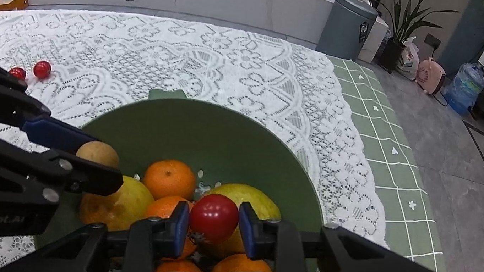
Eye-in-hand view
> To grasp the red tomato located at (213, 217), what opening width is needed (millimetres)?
27 mm or so.
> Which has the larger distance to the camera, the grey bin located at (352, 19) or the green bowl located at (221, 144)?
The farther one is the grey bin.
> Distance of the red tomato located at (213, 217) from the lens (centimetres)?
Roughly 14.1 cm.
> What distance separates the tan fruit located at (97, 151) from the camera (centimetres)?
The depth is 14.7 cm.
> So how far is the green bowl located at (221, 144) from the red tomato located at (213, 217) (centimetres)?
The distance is about 10.5 cm.
